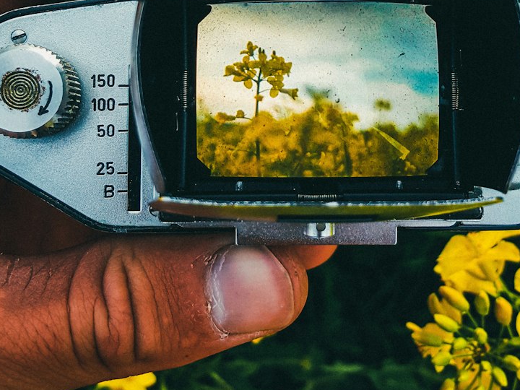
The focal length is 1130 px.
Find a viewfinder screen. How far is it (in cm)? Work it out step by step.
Pixel: (317, 89)
Edge pixels: (196, 89), (437, 91)
Size in pixels = √((437 − 196)² + (91 − 89)²) = 241 px
Real size ≈ 3.9 cm
Depth = focal length × real size / size in pixels = 1130 × 3.9 / 241 = 18.3 cm
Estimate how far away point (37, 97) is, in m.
0.201
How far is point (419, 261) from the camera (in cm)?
28.1
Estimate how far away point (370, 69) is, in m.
0.183
